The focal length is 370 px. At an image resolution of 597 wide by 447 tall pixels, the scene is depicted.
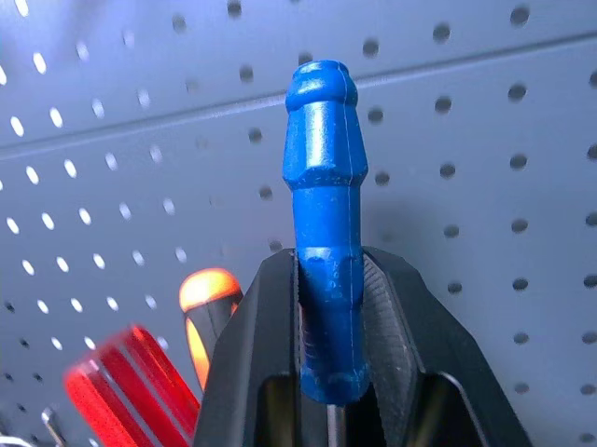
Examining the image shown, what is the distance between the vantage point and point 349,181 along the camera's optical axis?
0.09 meters

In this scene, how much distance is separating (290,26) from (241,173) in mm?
66

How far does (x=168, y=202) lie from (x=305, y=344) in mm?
117

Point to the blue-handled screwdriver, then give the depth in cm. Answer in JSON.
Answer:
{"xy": [324, 213], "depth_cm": 8.8}

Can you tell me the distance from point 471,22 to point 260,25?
0.276 ft

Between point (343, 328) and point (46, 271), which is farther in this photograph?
point (46, 271)

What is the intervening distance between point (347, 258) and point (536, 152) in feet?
0.38

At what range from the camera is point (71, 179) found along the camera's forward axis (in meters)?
0.18

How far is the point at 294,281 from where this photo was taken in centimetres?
7.8

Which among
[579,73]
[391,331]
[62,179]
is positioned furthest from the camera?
[62,179]

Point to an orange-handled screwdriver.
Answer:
[206, 308]

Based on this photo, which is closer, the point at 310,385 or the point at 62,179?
the point at 310,385

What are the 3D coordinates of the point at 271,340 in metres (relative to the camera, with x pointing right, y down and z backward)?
(-0.005, 0.020, -0.064)

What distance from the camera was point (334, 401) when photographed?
0.09 metres

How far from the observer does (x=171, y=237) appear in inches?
7.29

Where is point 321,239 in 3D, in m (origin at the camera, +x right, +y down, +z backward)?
(0.005, 0.003, -0.088)

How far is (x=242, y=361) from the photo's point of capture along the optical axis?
6.2 cm

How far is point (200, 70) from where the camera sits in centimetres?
16.2

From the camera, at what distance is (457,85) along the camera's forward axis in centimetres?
14.9
